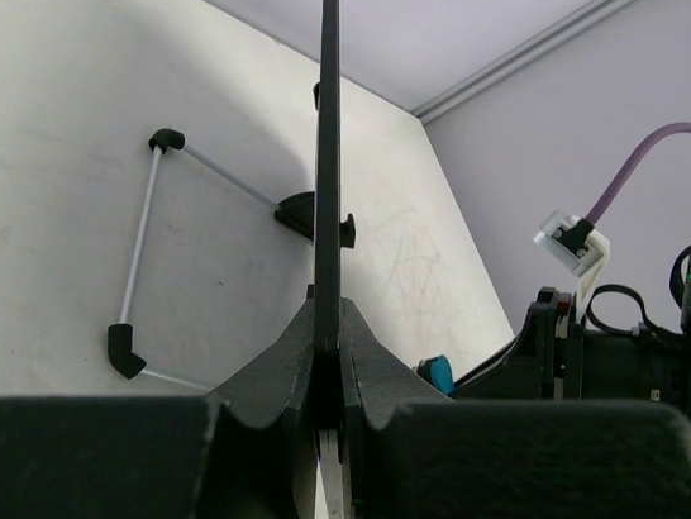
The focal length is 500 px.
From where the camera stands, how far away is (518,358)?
33.9cm

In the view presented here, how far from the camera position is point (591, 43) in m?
0.764

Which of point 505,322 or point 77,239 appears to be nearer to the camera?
point 77,239

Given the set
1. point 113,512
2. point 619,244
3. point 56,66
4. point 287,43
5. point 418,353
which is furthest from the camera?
point 619,244

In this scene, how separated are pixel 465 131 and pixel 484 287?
0.289 metres

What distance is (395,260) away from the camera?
52.0 centimetres

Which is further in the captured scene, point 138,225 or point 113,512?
point 138,225

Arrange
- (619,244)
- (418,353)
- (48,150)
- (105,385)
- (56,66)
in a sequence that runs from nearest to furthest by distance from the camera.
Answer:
(105,385), (48,150), (56,66), (418,353), (619,244)

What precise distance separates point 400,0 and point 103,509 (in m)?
0.631

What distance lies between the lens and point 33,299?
0.199 m

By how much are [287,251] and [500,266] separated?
56.5cm

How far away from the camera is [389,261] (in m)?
0.506

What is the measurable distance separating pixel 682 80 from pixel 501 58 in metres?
0.256

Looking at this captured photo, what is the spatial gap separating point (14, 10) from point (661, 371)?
1.364 feet

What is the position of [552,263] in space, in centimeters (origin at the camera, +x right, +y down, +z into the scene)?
(33.2, 0.7, 80.4)

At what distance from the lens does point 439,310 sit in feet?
1.852

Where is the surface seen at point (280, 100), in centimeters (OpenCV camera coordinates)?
(-6.0, -14.6, 45.3)

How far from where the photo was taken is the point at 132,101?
29.2cm

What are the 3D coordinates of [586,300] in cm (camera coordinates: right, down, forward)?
(15.7, 2.7, 32.5)

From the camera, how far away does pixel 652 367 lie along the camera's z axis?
1.003 ft

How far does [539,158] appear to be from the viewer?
2.643 ft

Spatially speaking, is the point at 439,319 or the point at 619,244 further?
the point at 619,244

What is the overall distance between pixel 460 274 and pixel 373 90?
30.3 centimetres
